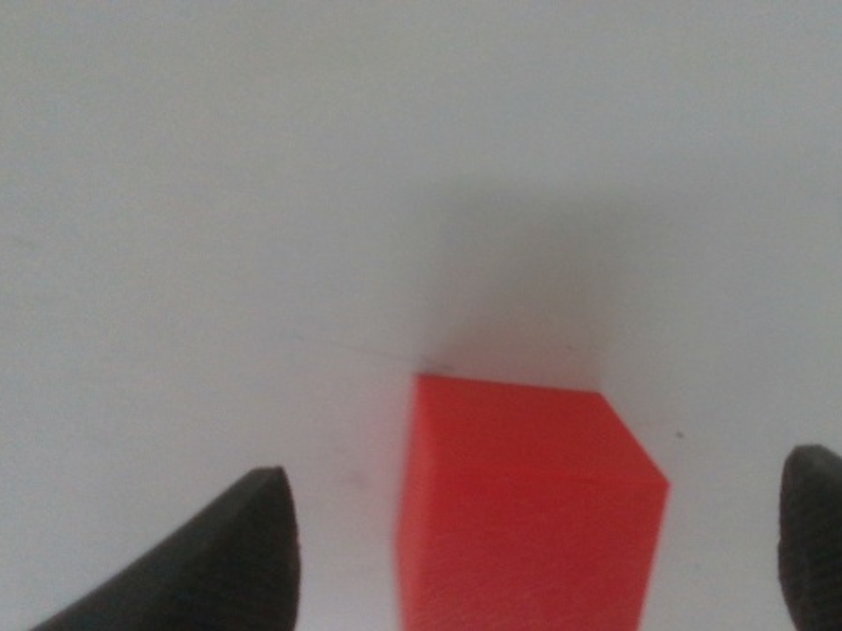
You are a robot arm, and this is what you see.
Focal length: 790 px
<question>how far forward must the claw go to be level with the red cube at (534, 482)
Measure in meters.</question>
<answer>0.014 m along the approach axis.</answer>
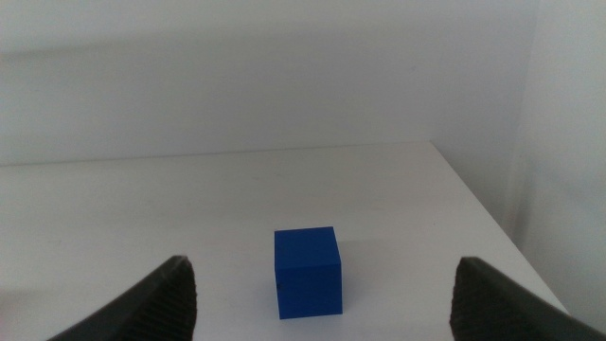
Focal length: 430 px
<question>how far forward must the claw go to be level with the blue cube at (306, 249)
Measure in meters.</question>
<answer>0.191 m along the approach axis.</answer>
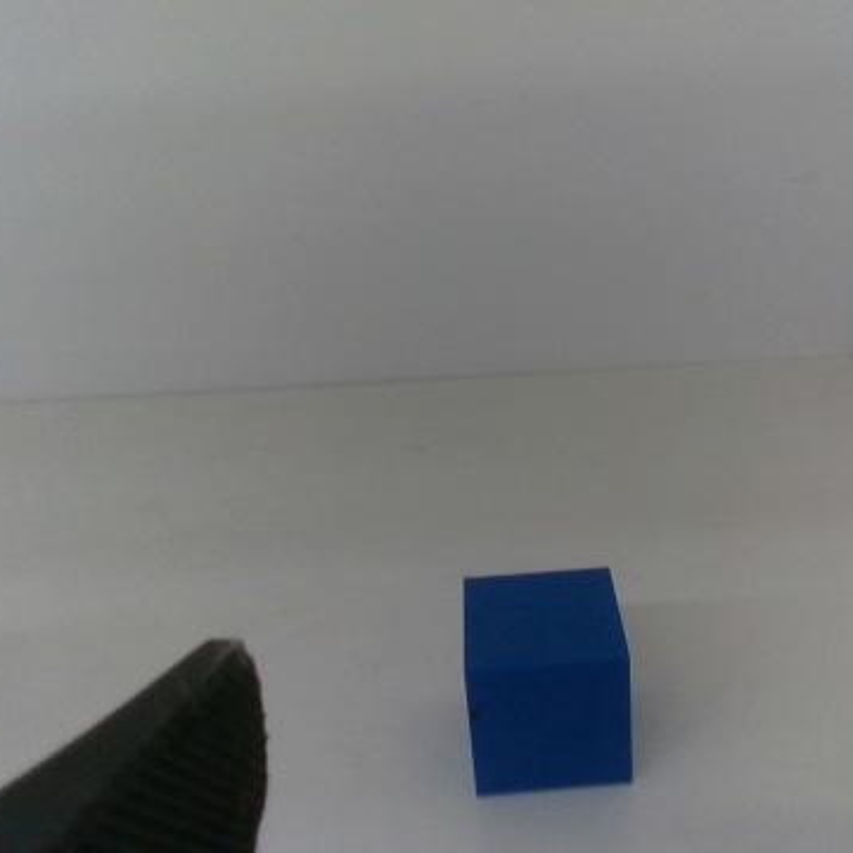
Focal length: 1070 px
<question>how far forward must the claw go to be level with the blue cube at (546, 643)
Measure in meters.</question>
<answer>0.180 m along the approach axis.</answer>
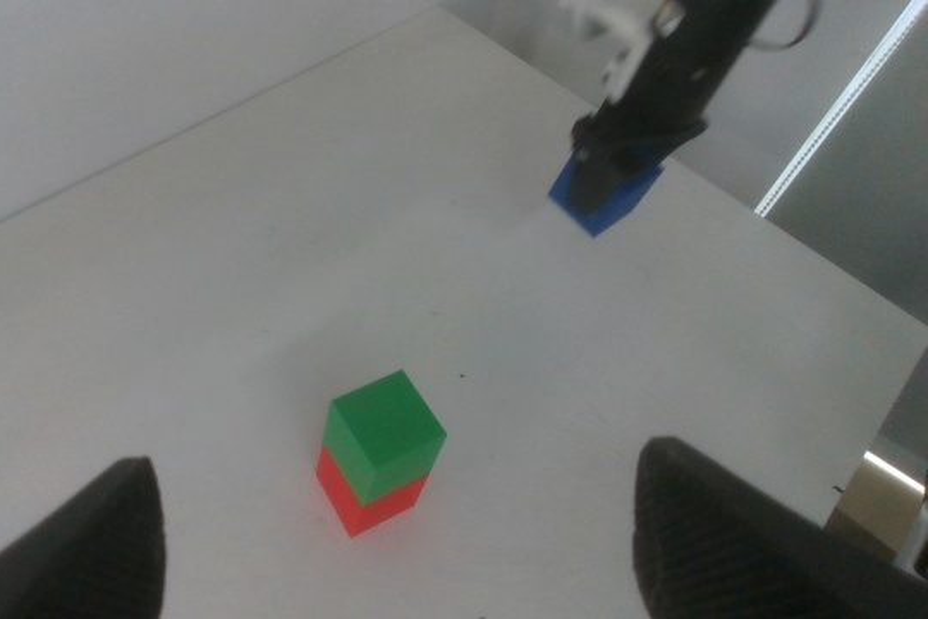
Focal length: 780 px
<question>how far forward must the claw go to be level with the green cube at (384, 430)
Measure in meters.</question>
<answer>0.265 m along the approach axis.</answer>
